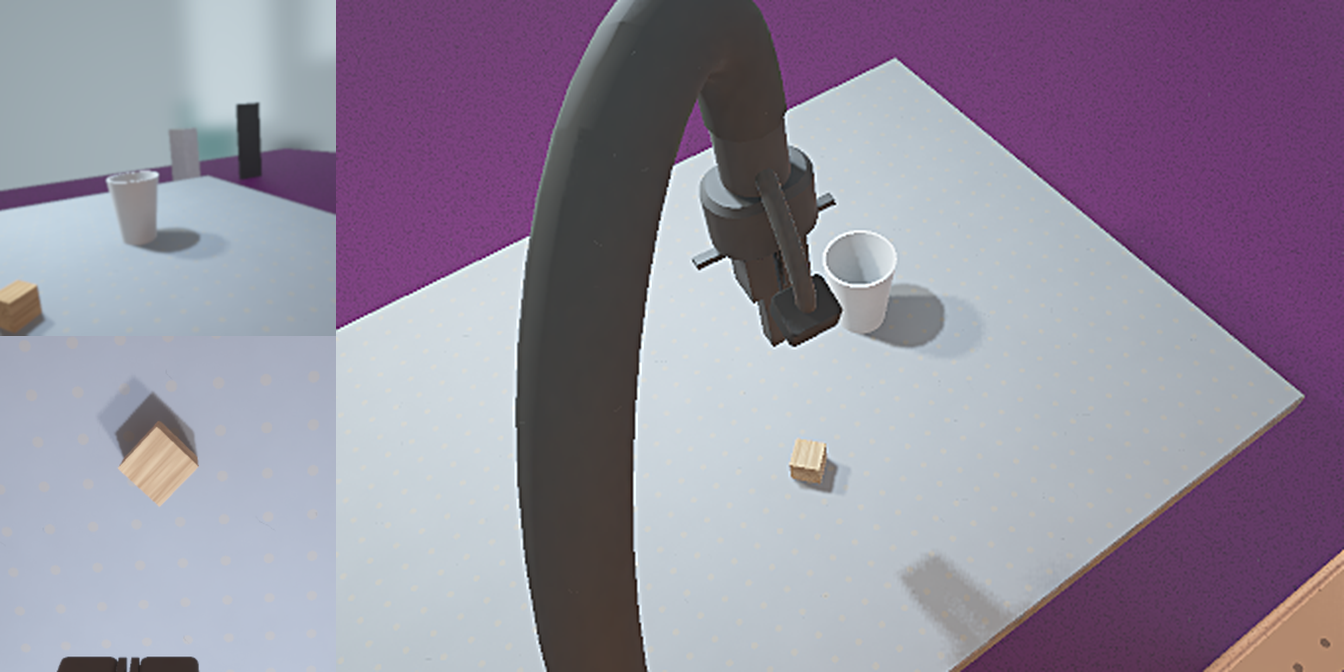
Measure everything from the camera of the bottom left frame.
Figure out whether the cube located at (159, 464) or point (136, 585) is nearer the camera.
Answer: cube located at (159, 464)
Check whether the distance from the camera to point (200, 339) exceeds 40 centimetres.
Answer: no
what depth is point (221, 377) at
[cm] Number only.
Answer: 33.4
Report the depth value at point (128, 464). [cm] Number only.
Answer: 31.6
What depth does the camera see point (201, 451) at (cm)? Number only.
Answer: 34.4
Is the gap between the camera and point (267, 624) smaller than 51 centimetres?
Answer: yes
